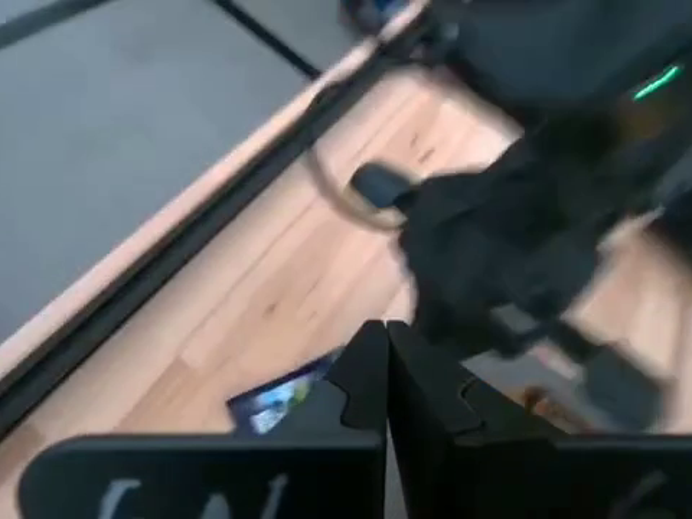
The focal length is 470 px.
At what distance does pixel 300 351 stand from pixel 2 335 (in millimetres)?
975

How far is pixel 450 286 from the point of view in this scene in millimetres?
167

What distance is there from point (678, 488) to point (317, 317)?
305 millimetres

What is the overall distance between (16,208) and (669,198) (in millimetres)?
1296

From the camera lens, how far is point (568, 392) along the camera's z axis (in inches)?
14.75

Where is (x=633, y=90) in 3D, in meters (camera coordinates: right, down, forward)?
(0.081, -0.048, 0.132)

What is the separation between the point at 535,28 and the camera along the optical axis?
0.132 meters

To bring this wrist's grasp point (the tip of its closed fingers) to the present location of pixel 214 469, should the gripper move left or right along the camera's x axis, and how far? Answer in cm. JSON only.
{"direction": "left", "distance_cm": 1.9}

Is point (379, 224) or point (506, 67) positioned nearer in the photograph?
point (506, 67)

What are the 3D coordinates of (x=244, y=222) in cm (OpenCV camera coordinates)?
(-7.6, -2.7, 34.9)

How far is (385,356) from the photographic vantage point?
0.084m

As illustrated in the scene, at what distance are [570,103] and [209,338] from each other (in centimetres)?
25.0

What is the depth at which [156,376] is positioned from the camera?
0.284m

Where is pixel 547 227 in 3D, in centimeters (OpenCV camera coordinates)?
(6.9, -1.1, 16.0)

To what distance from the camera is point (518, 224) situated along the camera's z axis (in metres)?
0.158

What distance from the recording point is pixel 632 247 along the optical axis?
486mm

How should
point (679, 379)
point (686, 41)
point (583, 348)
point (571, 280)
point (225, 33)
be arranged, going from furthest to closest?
point (225, 33)
point (679, 379)
point (583, 348)
point (571, 280)
point (686, 41)

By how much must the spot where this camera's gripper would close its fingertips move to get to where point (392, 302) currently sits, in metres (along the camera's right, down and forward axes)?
(0.027, 0.013, 0.253)

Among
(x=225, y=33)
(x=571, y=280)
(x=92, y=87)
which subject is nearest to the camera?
(x=571, y=280)

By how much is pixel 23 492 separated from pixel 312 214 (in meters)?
0.341

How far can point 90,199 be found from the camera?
1.178 metres

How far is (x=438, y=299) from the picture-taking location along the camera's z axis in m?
0.173

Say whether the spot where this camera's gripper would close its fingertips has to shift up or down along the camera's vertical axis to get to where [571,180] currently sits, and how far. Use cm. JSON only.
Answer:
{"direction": "up", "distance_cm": 4.8}

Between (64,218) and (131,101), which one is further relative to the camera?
(131,101)

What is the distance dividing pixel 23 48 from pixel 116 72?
24.4 centimetres

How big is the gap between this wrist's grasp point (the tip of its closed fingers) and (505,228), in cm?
7.1

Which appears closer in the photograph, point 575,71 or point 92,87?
point 575,71
